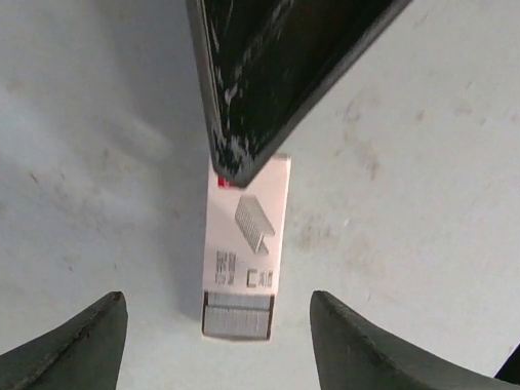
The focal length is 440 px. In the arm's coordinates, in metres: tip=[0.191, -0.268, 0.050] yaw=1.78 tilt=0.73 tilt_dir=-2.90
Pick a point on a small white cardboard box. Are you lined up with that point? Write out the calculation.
Small white cardboard box: pixel (249, 237)
Spot straight below the gripper: (220, 280)
Offset right in the image ≈ 0.012 m
Offset up in the image ≈ 0.017 m
Image right, in the arm's axes = (cos(yaw), sin(yaw)) = (cos(1.78), sin(1.78)) = (-0.208, 0.978)
Image up, in the arm's axes = (-sin(yaw), cos(yaw)) = (-0.978, -0.208)
Move = offset right · image right + offset up · image up = 0.012 · (-0.208, 0.978) + 0.017 · (-0.978, -0.208) = (-0.019, 0.008) m
Target = tip + move = (0.191, -0.268) + (-0.019, 0.008) = (0.172, -0.260) m
Distance to move = √((-0.019)² + 0.008²) = 0.021 m
Lined up (within 0.02 m)? 0.021 ≥ 0.02, so no
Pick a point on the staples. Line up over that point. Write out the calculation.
Staples: pixel (236, 315)
Spot straight below the gripper: (220, 280)
Offset right in the image ≈ 0.007 m
Offset up in the image ≈ -0.016 m
Image right, in the arm's axes = (cos(yaw), sin(yaw)) = (cos(1.78), sin(1.78)) = (-0.208, 0.978)
Image up, in the arm's axes = (-sin(yaw), cos(yaw)) = (-0.978, -0.208)
Move = offset right · image right + offset up · image up = 0.007 · (-0.208, 0.978) + (-0.016) · (-0.978, -0.208) = (0.014, 0.010) m
Target = tip + move = (0.191, -0.268) + (0.014, 0.010) = (0.205, -0.258) m
Distance to move = √(0.014² + 0.010²) = 0.017 m
Lined up before moving (within 0.02 m)? 0.017 < 0.02, so yes
